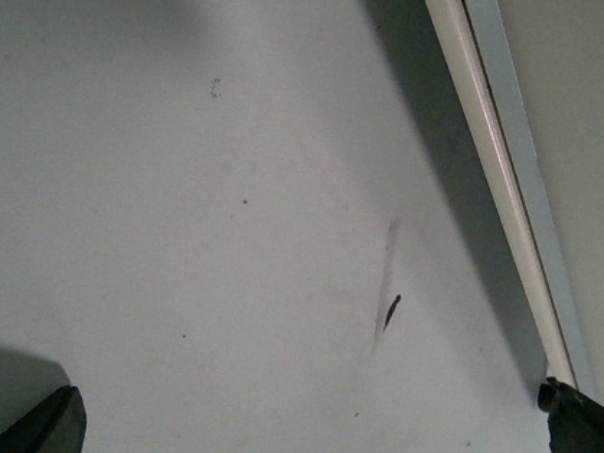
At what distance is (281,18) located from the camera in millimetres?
135

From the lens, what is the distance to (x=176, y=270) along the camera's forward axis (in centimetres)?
11.2

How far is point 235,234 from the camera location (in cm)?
12.5

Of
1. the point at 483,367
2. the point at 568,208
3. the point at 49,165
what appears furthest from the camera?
the point at 483,367

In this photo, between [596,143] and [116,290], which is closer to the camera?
[116,290]

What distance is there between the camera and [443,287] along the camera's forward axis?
0.219 metres

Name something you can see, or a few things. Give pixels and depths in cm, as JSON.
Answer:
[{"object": "white table", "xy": [153, 204], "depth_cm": 10.7}]

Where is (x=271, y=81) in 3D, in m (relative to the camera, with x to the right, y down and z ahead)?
(-0.007, -0.032, 0.132)

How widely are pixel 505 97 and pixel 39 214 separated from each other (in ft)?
0.354

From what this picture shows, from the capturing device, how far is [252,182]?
12.9cm

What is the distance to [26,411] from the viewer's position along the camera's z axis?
0.089m

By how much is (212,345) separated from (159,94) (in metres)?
0.053

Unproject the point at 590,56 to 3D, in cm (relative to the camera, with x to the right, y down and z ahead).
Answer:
(6.1, -3.6, 13.0)

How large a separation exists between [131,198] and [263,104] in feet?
0.136

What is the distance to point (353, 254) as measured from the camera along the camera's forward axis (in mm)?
166

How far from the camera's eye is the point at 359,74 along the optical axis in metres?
0.162

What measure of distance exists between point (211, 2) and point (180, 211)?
4.2 centimetres

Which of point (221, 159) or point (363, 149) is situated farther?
point (363, 149)
